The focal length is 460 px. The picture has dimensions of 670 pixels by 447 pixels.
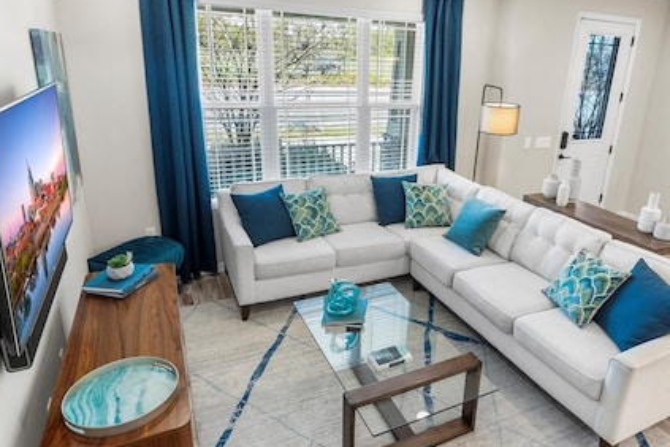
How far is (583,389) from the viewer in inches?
83.6

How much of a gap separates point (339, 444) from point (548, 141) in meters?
3.82

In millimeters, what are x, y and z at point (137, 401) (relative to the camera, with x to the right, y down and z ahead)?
(-703, 643, 1812)

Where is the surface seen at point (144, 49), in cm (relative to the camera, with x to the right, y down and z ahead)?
(-134, -125, 347)

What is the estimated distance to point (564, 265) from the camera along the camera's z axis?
281 cm

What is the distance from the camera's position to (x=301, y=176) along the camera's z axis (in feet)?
14.0

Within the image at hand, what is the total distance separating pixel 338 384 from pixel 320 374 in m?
0.14

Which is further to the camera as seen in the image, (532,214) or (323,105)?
(323,105)

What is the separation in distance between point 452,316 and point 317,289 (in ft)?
3.35

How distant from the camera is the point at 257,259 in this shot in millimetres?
3325

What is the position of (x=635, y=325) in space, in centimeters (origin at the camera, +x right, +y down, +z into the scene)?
(148, 50, 213)

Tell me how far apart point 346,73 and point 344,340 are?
2.54 m

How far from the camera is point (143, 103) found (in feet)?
11.9

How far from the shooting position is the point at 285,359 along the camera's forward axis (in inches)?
117

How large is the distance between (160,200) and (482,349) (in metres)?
2.66

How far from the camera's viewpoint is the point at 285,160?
4.21 meters

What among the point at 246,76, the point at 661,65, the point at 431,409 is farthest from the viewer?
the point at 661,65

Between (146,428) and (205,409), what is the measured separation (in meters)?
0.95

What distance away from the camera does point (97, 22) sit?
3365mm

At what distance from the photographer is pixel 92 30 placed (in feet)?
11.1

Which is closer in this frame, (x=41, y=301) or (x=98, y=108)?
(x=41, y=301)

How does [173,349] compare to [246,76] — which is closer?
[173,349]

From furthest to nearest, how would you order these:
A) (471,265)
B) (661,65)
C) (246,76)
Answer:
(661,65) → (246,76) → (471,265)
